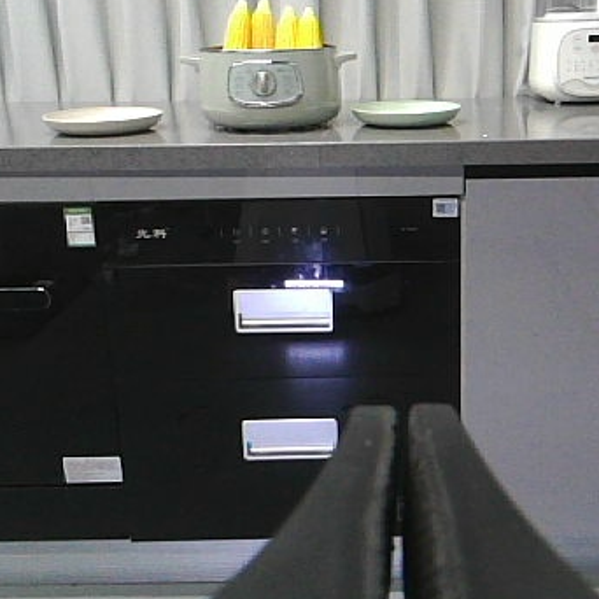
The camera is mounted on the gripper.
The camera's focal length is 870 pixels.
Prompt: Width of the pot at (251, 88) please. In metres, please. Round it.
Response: ~0.13 metres.

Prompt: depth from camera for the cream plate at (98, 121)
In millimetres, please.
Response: ~1417 millimetres.

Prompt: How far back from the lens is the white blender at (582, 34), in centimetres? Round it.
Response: ~171 centimetres.

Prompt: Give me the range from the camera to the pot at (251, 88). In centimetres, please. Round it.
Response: ~140 centimetres.

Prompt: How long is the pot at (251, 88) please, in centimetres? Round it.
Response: ~23 centimetres.

